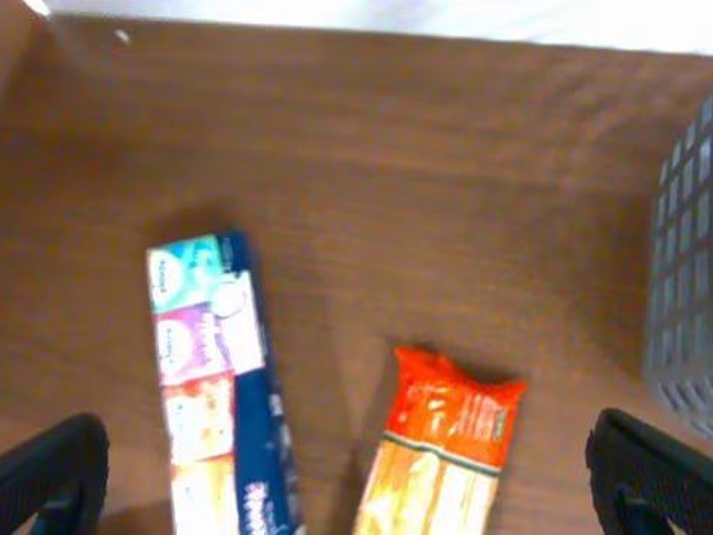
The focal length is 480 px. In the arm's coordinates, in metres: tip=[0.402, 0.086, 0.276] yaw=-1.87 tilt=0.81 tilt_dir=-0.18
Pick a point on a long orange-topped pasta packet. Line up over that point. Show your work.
Long orange-topped pasta packet: at (444, 445)
Spot straight below the gripper: (402, 441)
Error right in the picture: about 0.029 m
Error up in the picture: about -0.002 m
Picture right, in the arm's axes = (cos(yaw), sin(yaw)) = (cos(-1.87), sin(-1.87)) = (-0.295, -0.956)
Picture up, in the arm's axes = (-sin(yaw), cos(yaw)) = (0.956, -0.295)
Move = error right * picture right + error up * picture up = 0.029 * (-0.295, -0.956) + (-0.002) * (0.956, -0.295) = (-0.010, -0.027) m
New position = tip + move = (0.402, 0.086) + (-0.010, -0.027) = (0.392, 0.059) m
Length of the move = sqrt((-0.010)^2 + (-0.027)^2) = 0.029 m
Lined up before moving (within 0.02 m)? 0.029 >= 0.02, so no
